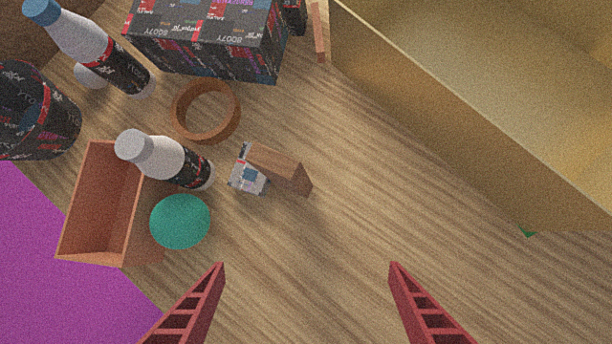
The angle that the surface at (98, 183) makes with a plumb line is 0 degrees.
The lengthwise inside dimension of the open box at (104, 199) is 5.2 inches.
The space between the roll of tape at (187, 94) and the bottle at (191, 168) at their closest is 0.7 inches.
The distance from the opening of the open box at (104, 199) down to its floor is 2.6 inches.
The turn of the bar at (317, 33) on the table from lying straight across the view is 84 degrees.
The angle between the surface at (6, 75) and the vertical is 15 degrees.
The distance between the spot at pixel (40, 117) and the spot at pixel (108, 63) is 4.4 inches.
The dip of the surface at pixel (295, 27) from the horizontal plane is 90 degrees.
